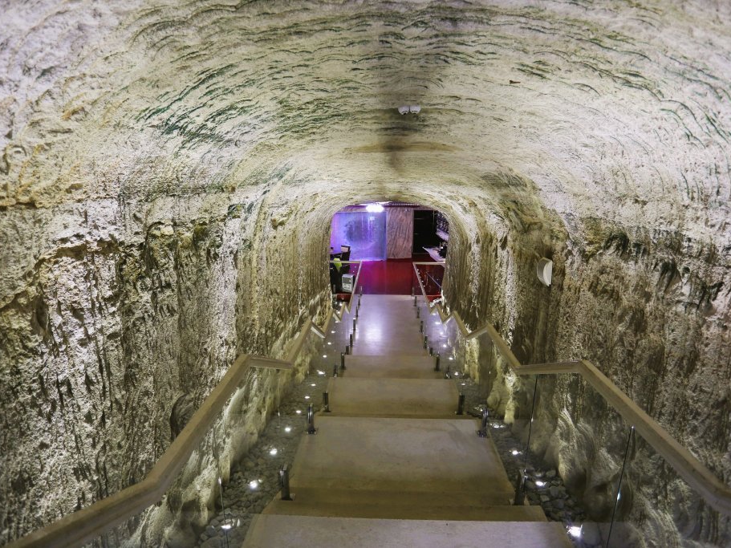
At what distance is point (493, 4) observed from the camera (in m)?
1.55

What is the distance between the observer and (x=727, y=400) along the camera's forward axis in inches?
92.1

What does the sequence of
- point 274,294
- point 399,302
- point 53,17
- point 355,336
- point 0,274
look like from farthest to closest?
point 399,302
point 355,336
point 274,294
point 0,274
point 53,17

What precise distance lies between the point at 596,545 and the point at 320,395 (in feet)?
11.7

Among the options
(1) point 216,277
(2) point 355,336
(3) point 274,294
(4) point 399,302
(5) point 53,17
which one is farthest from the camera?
(4) point 399,302

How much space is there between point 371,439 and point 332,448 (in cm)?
35

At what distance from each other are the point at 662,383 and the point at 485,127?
1936 mm

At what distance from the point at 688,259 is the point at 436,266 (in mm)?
12456

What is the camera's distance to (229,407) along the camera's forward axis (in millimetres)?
3446

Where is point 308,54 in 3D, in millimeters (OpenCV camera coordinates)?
(-235, -911, 1948)

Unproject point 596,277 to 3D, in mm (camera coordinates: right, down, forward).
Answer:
(1854, 25, 3704)

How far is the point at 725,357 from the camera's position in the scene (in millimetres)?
2360

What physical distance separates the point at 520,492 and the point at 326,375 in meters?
3.38

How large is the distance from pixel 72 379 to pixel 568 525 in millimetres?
2703

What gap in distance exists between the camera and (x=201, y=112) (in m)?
2.22

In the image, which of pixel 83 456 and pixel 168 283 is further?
pixel 168 283

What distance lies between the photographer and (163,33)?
5.16 ft

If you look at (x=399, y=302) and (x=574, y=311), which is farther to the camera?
(x=399, y=302)

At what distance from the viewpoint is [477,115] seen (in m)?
2.73

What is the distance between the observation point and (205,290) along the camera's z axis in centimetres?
346

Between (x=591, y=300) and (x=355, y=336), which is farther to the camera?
(x=355, y=336)

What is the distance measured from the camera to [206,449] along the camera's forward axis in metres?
2.73

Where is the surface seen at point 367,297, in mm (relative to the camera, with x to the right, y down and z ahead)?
(73, 628, 12667)
